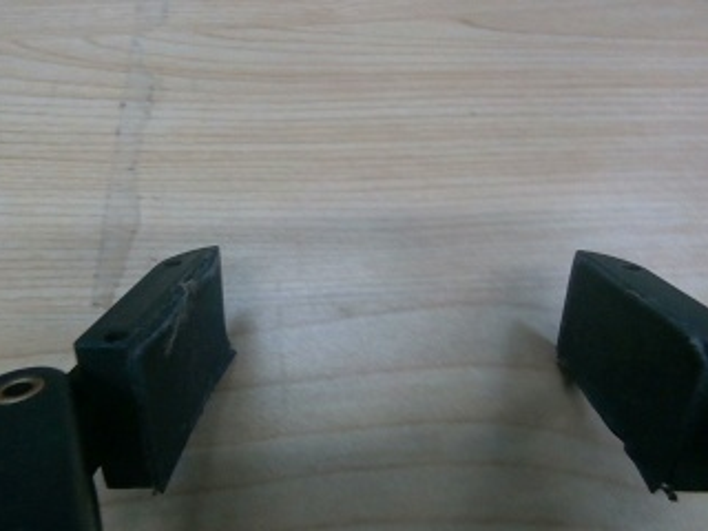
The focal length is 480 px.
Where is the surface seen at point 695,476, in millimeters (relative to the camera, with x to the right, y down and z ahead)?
(48, 29, 67)

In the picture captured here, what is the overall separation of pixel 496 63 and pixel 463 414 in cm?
10.6

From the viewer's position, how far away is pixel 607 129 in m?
0.134

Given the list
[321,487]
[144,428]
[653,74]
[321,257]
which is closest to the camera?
[144,428]

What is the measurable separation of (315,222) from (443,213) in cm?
3.2

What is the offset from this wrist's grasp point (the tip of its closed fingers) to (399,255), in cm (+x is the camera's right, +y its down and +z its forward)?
(0.2, -1.0, 0.2)

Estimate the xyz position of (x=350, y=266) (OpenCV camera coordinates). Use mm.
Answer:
(-1, 0, 114)

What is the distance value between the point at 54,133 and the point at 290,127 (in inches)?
2.60

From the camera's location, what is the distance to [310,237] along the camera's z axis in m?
0.117

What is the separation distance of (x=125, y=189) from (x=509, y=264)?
0.099 meters

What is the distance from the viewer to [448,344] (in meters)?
0.105

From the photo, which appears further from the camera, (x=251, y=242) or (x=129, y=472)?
(x=251, y=242)

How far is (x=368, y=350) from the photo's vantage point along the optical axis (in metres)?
0.104

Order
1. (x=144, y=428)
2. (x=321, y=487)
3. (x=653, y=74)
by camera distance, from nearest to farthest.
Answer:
(x=144, y=428) < (x=321, y=487) < (x=653, y=74)

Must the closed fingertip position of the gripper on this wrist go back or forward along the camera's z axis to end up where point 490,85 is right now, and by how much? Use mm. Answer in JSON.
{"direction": "forward", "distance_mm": 28}

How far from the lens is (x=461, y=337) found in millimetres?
106

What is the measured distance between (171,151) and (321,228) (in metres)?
0.048

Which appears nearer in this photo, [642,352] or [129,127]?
[642,352]

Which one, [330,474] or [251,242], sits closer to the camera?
[330,474]

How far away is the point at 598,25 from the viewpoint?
155 millimetres

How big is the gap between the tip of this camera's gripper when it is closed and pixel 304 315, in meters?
0.021

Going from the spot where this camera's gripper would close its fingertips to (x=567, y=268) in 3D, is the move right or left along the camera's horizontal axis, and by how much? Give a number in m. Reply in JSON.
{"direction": "right", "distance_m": 0.042}

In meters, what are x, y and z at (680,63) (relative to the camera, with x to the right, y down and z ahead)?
(0.100, -0.062, 0.147)

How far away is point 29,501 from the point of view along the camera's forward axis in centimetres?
4.5

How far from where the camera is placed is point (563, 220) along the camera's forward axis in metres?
0.120

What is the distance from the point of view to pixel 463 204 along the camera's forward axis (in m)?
0.122

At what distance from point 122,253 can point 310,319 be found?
4.9 centimetres
